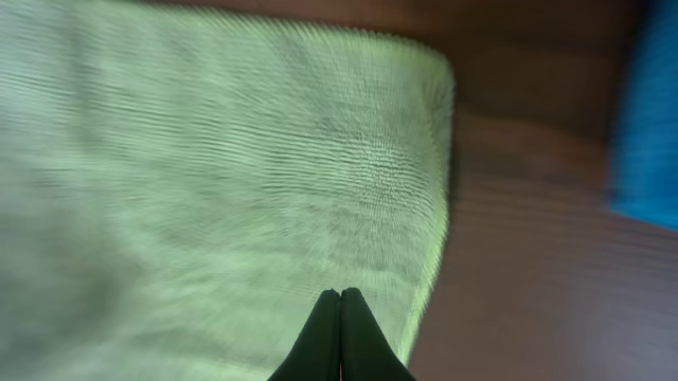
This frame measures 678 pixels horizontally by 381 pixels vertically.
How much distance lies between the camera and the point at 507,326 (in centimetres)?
16.3

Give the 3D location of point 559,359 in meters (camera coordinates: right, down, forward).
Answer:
(0.110, 0.084, 0.168)

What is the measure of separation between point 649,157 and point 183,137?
175 mm

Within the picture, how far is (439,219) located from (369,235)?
3.1cm

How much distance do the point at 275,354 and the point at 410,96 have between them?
149 mm

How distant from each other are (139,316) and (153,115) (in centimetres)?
11.3

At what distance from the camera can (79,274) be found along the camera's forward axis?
0.178m

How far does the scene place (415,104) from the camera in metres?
0.130

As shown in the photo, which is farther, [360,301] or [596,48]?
[596,48]

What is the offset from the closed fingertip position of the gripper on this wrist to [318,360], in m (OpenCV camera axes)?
(-0.003, -0.006, -0.037)

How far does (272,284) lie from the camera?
0.168 m

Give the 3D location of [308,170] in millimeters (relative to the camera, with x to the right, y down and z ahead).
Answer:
(-11, -8, 144)

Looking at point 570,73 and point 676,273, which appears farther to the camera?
point 676,273

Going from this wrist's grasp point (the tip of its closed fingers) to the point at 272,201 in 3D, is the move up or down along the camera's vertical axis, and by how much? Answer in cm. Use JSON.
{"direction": "up", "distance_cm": 2.9}

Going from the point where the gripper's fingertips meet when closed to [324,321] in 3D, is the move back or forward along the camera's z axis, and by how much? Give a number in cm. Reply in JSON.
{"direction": "back", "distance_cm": 2.2}

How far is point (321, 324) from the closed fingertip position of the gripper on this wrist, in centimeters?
2.5

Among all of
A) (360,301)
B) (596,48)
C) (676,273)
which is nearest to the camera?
(360,301)

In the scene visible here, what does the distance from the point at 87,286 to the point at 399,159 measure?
0.175 m

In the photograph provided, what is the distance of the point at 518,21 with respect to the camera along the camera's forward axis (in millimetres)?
117

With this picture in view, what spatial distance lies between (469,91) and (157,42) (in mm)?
120

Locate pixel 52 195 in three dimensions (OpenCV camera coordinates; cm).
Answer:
(-13.5, 0.3, 16.2)

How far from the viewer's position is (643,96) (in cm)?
11.3

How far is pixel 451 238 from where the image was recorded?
5.88 inches

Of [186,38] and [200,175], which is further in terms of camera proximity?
[200,175]

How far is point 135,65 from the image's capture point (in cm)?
13.5

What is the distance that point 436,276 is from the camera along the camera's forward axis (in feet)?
0.515

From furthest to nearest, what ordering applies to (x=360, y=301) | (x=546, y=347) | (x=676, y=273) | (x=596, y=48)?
1. (x=546, y=347)
2. (x=676, y=273)
3. (x=596, y=48)
4. (x=360, y=301)
